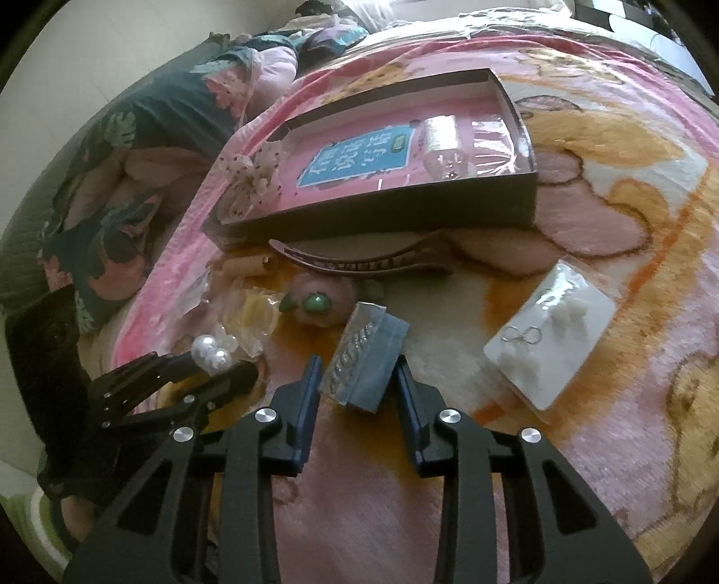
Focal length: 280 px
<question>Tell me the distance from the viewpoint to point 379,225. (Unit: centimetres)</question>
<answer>About 17.9 centimetres.</answer>
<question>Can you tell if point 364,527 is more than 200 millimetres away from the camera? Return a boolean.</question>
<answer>False</answer>
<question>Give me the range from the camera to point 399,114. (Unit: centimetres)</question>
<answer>About 27.8 centimetres.</answer>
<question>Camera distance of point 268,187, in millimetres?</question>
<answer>About 258 millimetres.</answer>
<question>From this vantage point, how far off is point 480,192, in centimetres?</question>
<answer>About 13.2 centimetres.</answer>
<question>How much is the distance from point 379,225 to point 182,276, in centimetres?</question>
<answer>About 27.0 centimetres.</answer>
